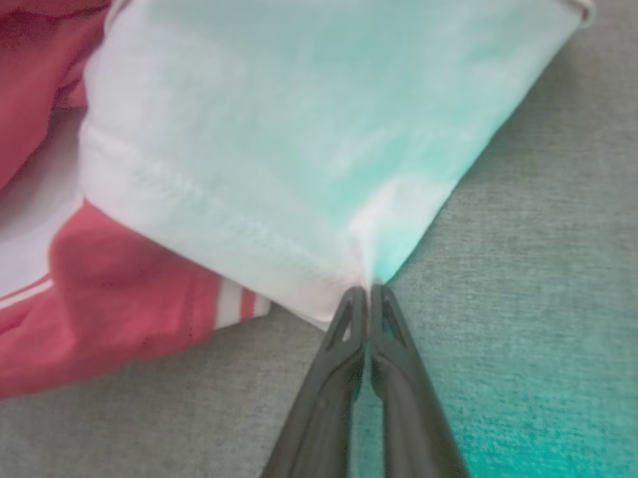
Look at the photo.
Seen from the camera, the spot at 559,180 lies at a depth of ten centimetres.
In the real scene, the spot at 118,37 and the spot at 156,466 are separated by eleven centimetres, point to point.
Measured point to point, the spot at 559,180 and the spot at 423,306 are six centimetres apart.
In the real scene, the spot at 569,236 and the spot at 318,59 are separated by eight centimetres, point to point.
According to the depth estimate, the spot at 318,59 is ten centimetres from the camera.
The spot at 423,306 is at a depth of nine centimetres.
